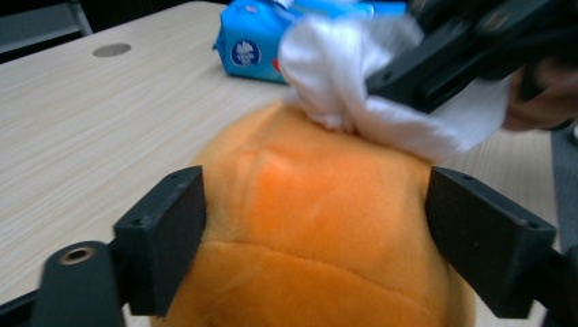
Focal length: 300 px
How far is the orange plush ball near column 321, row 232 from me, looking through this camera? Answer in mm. ~78 mm
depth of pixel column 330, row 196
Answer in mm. ~81 mm
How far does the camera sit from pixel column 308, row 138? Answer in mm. ~89 mm
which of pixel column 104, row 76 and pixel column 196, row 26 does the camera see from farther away pixel column 196, row 26
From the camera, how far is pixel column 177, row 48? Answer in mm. ~412 mm
